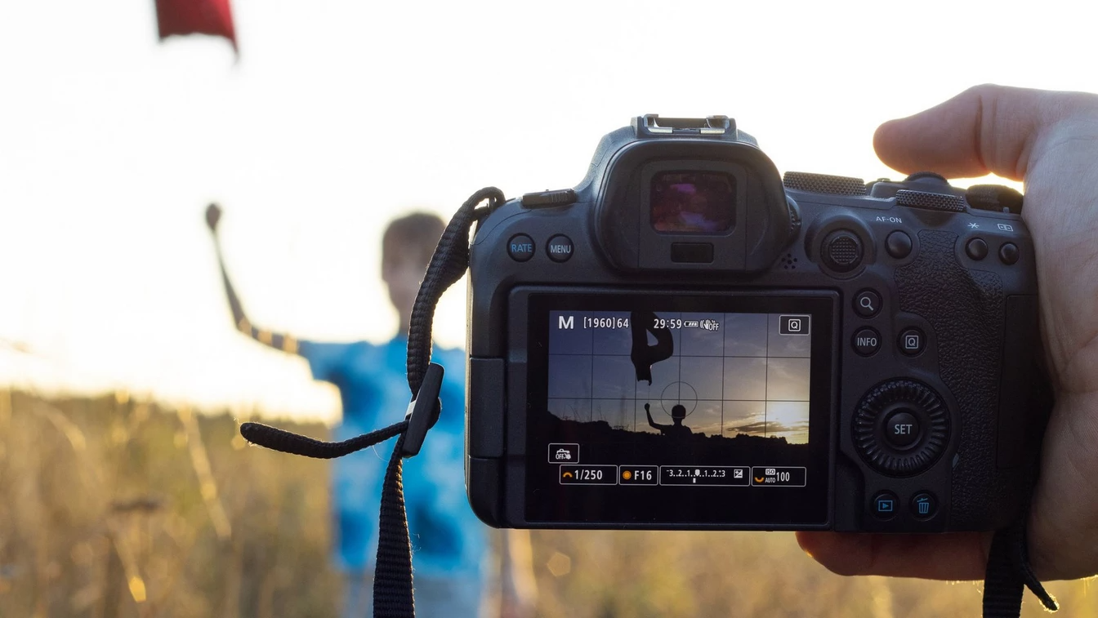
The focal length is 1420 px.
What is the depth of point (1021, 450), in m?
0.36
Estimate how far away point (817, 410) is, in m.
0.35
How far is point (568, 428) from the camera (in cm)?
34.1
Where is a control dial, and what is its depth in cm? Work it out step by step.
Location: (900, 427)
Opposite edges: (871, 465), (931, 389)
Apparent span = √((931 - 871)² + (465 - 389)²) = 97 px
Physical span ≈ 2.4 cm
Distance from the camera = focal length · physical span / apparent span = 1420 · 2.4 / 97 = 35.1 cm
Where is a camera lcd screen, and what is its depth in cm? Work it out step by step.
Location: (680, 411)
Opposite edges: (528, 413), (829, 408)
Apparent span = √((829 - 528)² + (413 - 408)²) = 301 px
Physical span ≈ 7.3 cm
Distance from the camera = focal length · physical span / apparent span = 1420 · 7.3 / 301 = 34.4 cm
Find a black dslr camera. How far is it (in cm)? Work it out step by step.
Location: (752, 348)
Opposite edges: (471, 335), (1037, 353)
Apparent span = √((1037 - 471)² + (353 - 335)²) = 566 px
Physical span ≈ 13.7 cm
Distance from the camera = focal length · physical span / apparent span = 1420 · 13.7 / 566 = 34.4 cm
